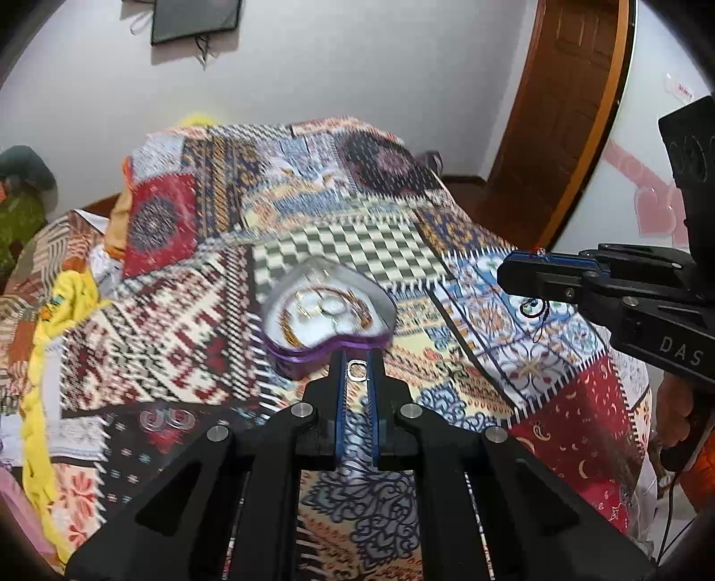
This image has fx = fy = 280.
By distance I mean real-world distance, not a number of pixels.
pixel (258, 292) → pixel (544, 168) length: 1.999 m
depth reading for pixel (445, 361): 0.216 m
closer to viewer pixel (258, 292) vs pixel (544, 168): pixel (258, 292)
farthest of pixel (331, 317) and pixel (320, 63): pixel (320, 63)
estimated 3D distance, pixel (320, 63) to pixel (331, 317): 1.395 m
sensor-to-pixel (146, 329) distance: 0.185 m
